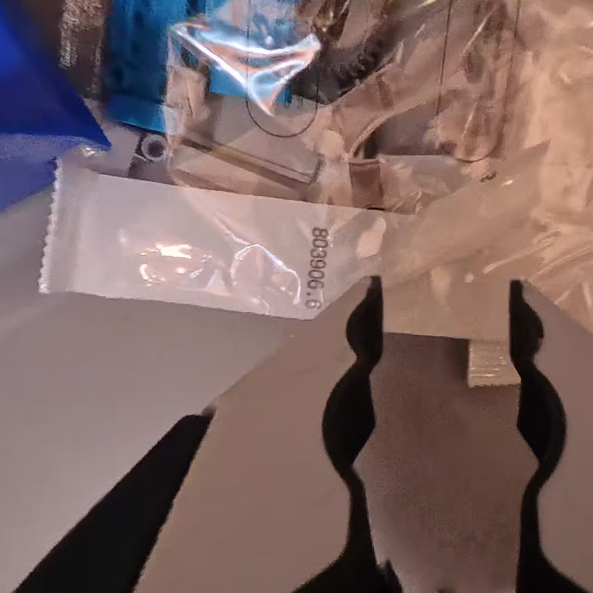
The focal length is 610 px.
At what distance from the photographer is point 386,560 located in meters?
0.201

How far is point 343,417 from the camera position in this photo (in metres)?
0.097

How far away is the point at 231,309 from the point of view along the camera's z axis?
0.194m

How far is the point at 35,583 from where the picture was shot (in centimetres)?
7.6

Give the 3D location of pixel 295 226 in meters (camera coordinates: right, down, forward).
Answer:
(0.002, -0.019, 0.186)

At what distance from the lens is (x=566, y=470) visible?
0.247ft

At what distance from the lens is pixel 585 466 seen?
0.075m

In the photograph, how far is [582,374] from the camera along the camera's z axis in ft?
0.303

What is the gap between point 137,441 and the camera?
0.678 feet

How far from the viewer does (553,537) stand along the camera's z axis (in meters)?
0.067
